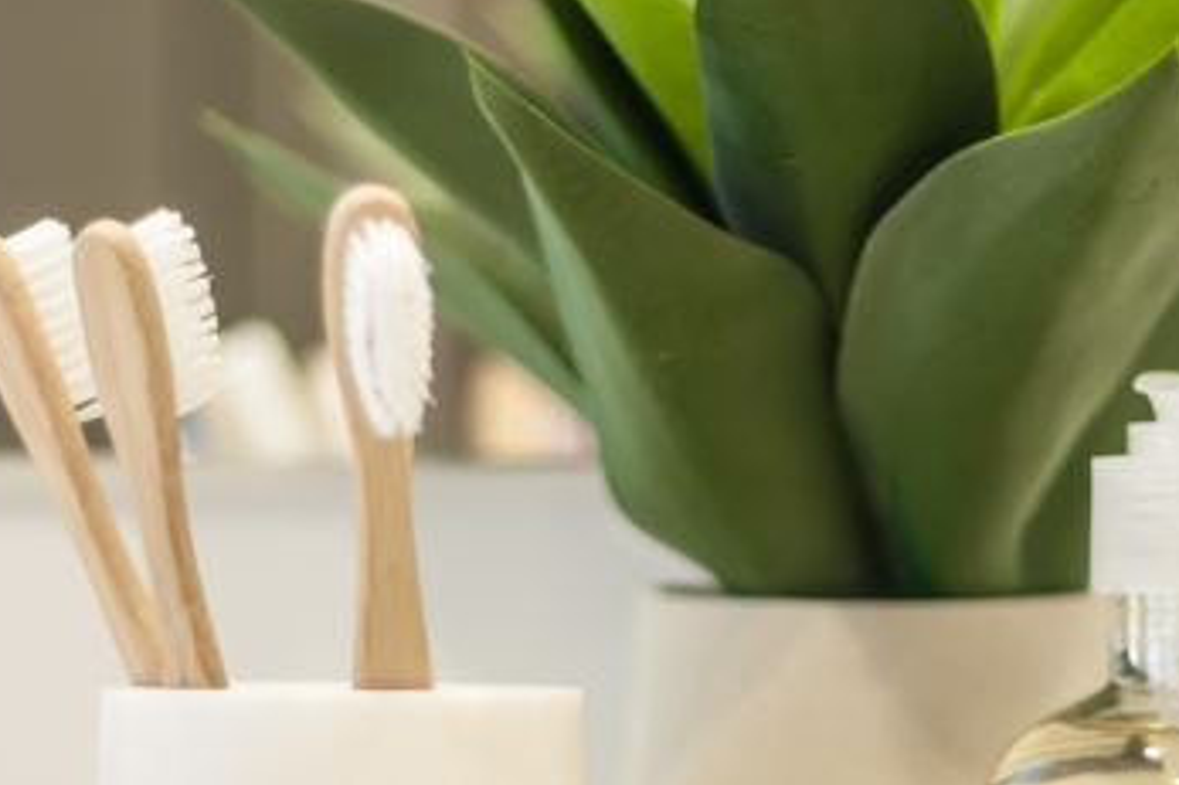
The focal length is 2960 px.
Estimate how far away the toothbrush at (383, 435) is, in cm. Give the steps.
Edges: (376, 185), (376, 692)
Physical size across the view ≈ 8.7 cm
Apparent size = 692 - 185 = 507 px
Depth = focal length × physical size / apparent size = 2960 × 8.7 / 507 = 50.8 cm
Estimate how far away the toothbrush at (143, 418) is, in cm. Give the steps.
Edges: (134, 222), (205, 688)
Physical size across the view ≈ 8.3 cm
Apparent size = √((205 - 134)² + (688 - 222)²) = 471 px
Depth = focal length × physical size / apparent size = 2960 × 8.3 / 471 = 52.2 cm
